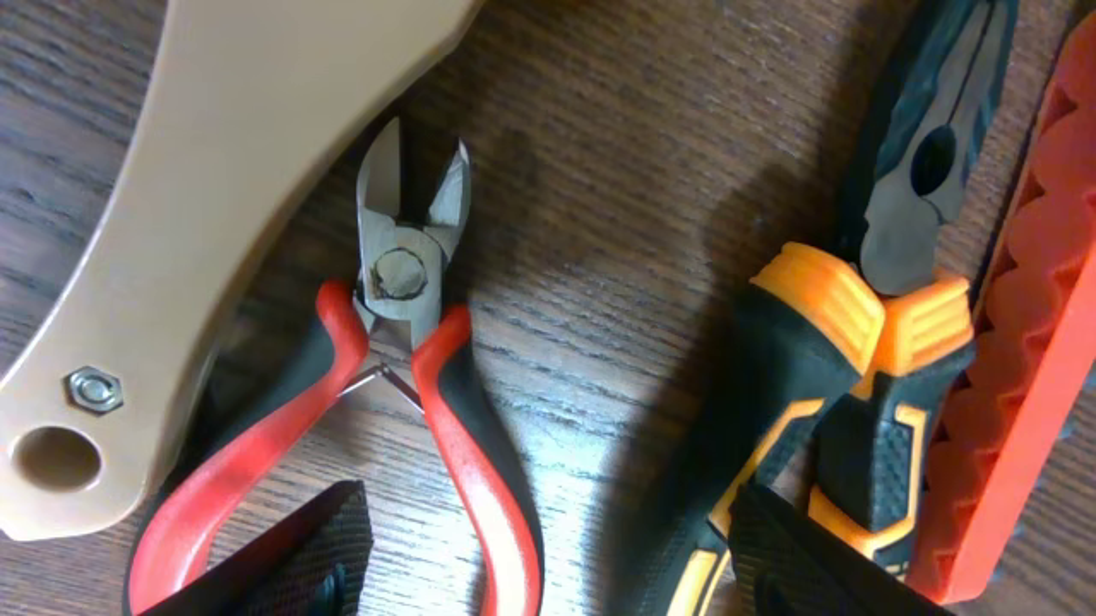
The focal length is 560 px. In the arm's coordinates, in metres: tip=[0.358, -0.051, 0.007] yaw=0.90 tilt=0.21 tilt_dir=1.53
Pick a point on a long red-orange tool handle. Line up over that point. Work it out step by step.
Long red-orange tool handle: at (1006, 411)
Where the gripper would land: (530, 463)
Error right in the image ≈ 0.089 m
Error up in the image ≈ 0.012 m
Image right, in the arm's axes = (cos(yaw), sin(yaw)) = (cos(0.90), sin(0.90)) = (0.622, 0.783)
Image up, in the arm's axes = (-sin(yaw), cos(yaw)) = (-0.783, 0.622)
Move = error right · image right + error up · image up = 0.089 · (0.622, 0.783) + 0.012 · (-0.783, 0.622) = (0.046, 0.077) m
Target = tip + move = (0.358, -0.051) + (0.046, 0.077) = (0.404, 0.026) m
Length of the move = √(0.046² + 0.077²) = 0.090 m
Lined up already (within 0.02 m)? 0.090 ≥ 0.02, so no
